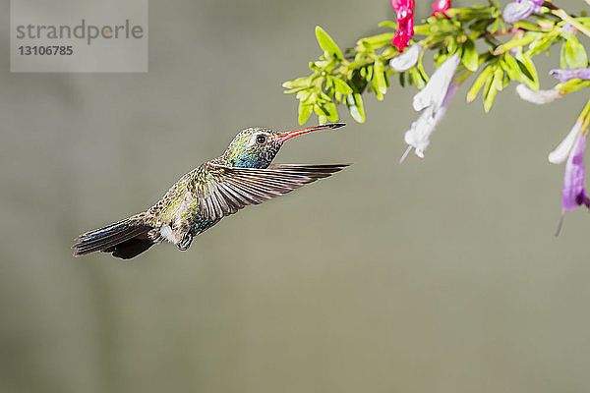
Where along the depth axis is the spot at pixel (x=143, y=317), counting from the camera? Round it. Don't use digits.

forty-six centimetres

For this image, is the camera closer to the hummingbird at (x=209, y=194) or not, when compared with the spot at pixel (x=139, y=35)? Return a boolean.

true

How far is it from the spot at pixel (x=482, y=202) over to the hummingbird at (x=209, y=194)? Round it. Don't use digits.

eighteen centimetres

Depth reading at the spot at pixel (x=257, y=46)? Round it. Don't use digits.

forty-five centimetres

